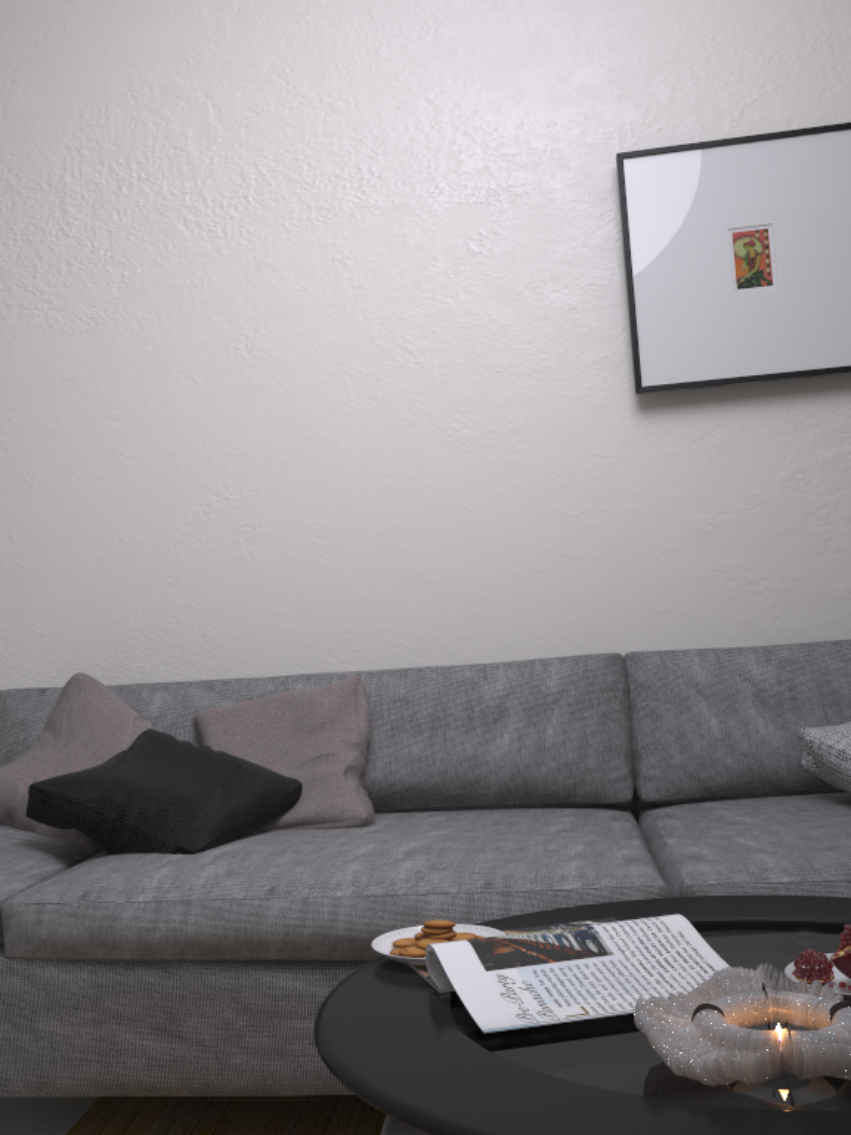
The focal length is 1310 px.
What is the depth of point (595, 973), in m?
1.492
